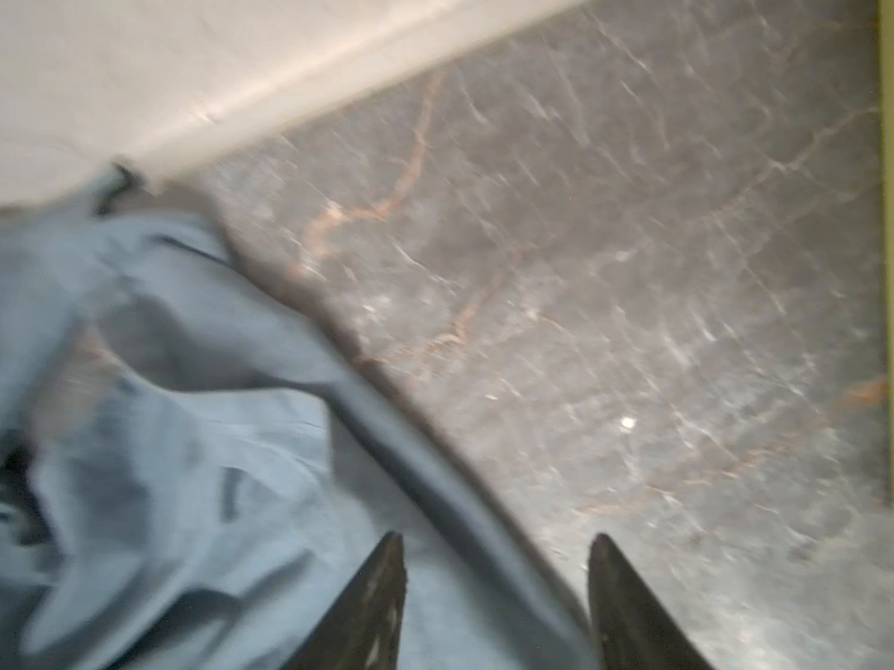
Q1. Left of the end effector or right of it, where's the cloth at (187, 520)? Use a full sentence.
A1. Aligning the TCP with the cloth at (187, 520) requires a shift to the left.

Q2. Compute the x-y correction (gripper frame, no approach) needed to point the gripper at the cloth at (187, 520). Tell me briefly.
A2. Shift 6.5 inches left and 3.4 inches down.

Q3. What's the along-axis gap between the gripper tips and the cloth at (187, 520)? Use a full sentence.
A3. The along-axis distance from the fingertips to the cloth at (187, 520) works out to 3.0 inches.

